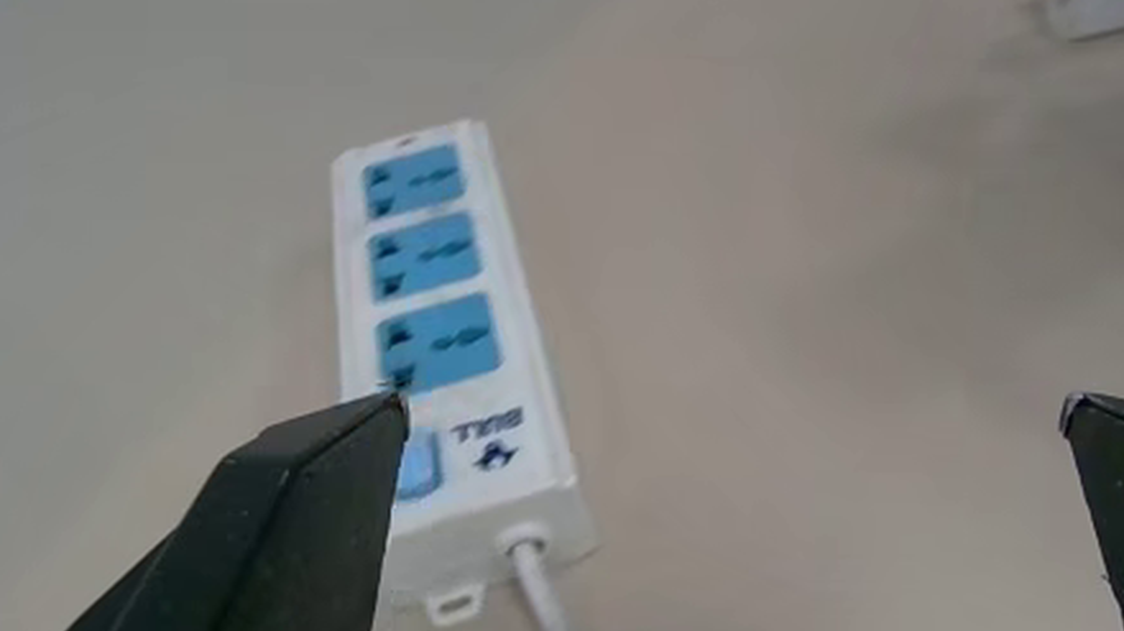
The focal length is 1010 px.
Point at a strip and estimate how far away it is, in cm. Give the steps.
Pixel: (443, 328)
Opposite edges: (344, 390), (542, 338)
Size in pixels = √((542 − 344)² + (390 − 338)²) = 205 px
Physical size ≈ 5.7 cm
Distance from the camera = focal length × physical size ÷ size in pixels = 1010 × 5.7 ÷ 205 = 28.1 cm
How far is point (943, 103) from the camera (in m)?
0.383
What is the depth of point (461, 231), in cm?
32.2
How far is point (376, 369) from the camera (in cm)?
28.4
